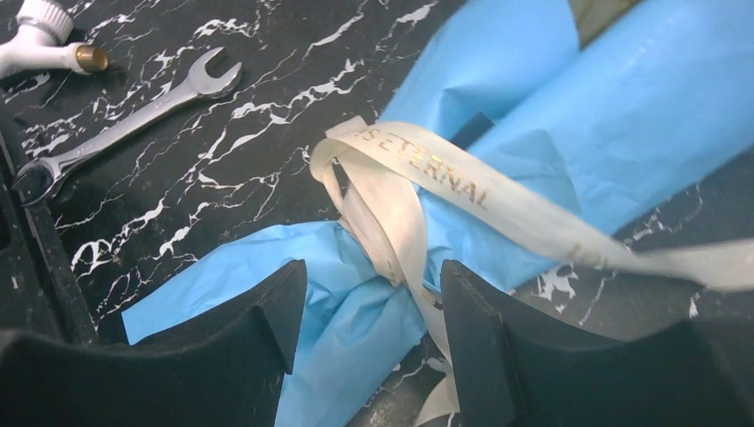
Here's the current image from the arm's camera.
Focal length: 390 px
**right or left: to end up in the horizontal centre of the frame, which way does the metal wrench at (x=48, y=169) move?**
Right.

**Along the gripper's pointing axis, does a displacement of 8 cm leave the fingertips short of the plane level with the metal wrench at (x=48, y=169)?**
Yes.

